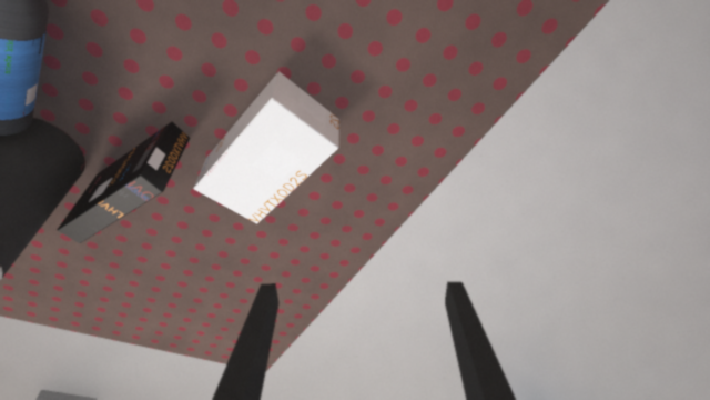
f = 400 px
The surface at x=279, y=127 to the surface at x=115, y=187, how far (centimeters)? 12.4 cm.
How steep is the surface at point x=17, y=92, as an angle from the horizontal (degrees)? 59 deg.
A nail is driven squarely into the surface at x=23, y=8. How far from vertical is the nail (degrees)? 62 deg.
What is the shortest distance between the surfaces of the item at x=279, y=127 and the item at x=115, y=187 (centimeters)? 2.0 cm.
